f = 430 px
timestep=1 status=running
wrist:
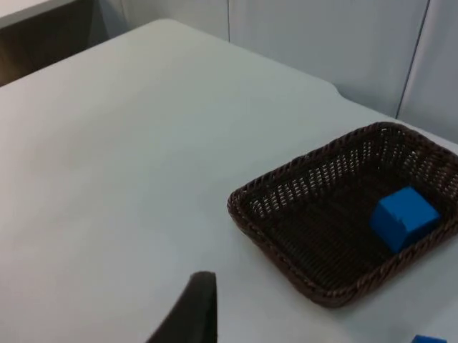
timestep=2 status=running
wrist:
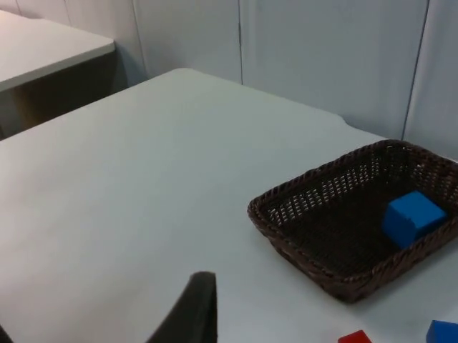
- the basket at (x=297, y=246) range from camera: 497 mm
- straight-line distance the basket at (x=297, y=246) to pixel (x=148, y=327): 194 mm
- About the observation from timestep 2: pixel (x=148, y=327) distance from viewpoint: 503 mm
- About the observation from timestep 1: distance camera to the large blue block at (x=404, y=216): 494 mm
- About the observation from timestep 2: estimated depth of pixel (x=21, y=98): 1530 mm
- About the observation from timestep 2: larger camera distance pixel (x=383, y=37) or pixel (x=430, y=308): pixel (x=383, y=37)
